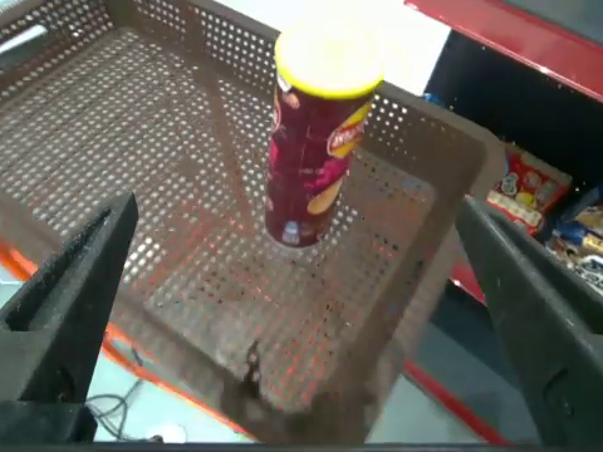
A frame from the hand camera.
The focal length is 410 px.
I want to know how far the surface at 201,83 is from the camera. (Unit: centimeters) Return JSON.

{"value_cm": 51.4}

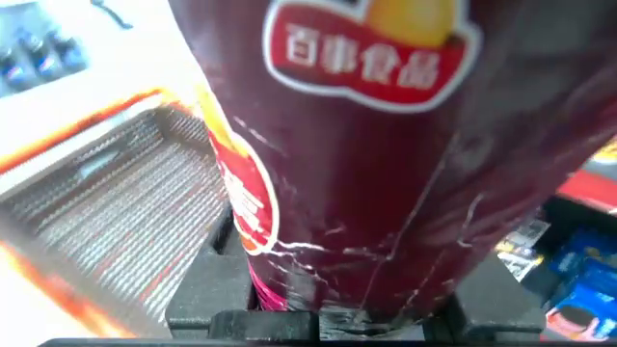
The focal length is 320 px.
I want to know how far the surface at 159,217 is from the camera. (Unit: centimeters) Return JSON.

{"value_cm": 52.3}

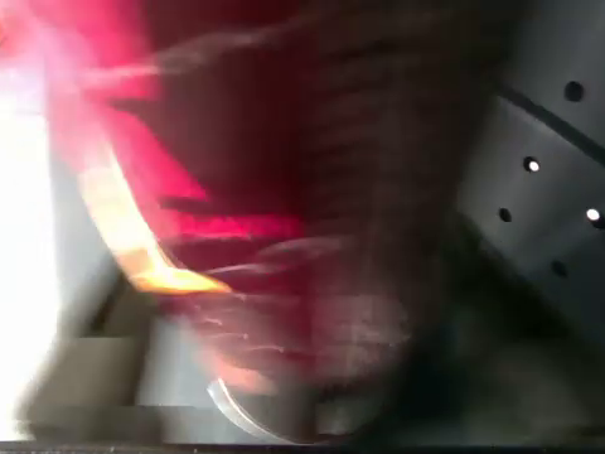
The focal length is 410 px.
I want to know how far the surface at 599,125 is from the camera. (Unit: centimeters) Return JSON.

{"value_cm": 11.8}

